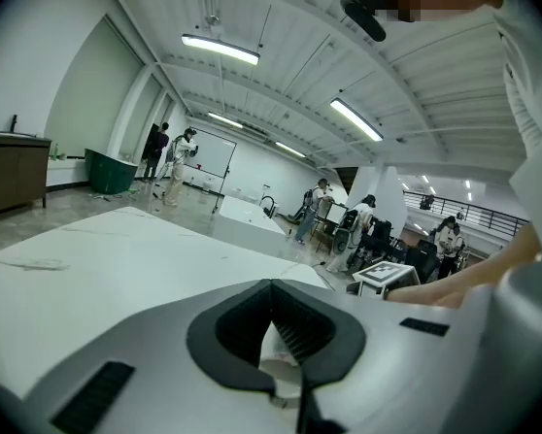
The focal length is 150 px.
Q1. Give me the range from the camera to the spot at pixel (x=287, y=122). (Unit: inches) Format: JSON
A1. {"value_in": 147.2}

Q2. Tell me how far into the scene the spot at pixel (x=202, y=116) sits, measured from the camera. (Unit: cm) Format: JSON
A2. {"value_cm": 414.5}

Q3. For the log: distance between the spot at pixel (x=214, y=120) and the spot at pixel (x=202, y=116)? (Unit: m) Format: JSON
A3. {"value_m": 0.517}

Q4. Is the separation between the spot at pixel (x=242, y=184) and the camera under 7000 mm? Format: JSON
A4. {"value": true}

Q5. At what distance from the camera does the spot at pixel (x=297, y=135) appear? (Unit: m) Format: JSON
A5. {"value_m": 4.329}

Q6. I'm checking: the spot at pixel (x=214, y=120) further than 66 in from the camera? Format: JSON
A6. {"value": true}

